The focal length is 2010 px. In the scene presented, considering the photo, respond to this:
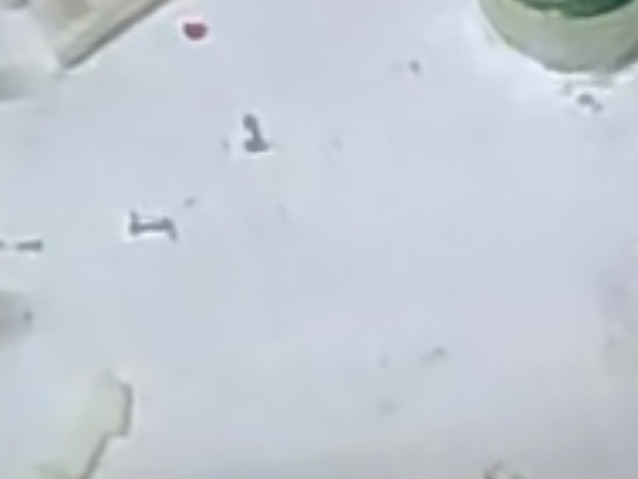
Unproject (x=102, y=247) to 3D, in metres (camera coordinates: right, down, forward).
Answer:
(-0.035, 0.001, 0.321)

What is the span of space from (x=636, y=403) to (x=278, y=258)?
0.060 metres

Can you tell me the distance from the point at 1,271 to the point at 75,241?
0.042 ft

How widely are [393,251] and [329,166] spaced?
0.73 inches

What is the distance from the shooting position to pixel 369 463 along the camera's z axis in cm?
30.3

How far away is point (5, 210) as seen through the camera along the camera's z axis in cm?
32.5

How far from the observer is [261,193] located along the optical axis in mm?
323

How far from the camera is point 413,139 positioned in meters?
0.327

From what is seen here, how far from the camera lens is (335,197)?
32.3 centimetres

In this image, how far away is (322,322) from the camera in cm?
31.3

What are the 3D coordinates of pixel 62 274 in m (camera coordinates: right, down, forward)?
(-0.041, 0.006, 0.319)

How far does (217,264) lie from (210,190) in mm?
13

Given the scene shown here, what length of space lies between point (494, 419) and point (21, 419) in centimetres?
7.2

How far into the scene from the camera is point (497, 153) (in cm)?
32.5

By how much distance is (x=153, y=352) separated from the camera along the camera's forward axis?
1.023 feet

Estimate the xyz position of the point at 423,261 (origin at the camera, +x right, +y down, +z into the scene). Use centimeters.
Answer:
(1.6, 0.3, 31.7)

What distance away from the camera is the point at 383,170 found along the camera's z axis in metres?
0.325

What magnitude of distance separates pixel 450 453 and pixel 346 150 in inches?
2.16
